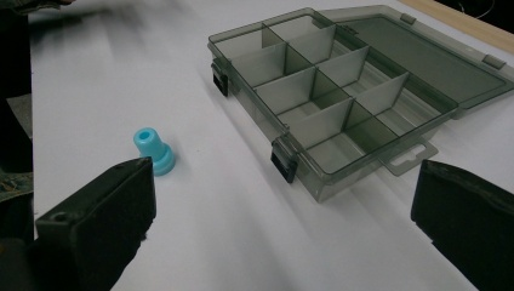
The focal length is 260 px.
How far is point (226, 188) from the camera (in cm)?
20.9
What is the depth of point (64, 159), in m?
0.233
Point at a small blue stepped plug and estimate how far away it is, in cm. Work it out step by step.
Position in the image: (154, 148)
Endpoints: (141, 130), (169, 171)
Span in the image = √((169 − 141)² + (171 − 130)²) = 50 px
True span ≈ 4.0 cm
Depth = focal length × true span / span in the image = 260 × 4.0 / 50 = 20.8 cm
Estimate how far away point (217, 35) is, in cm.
27.2
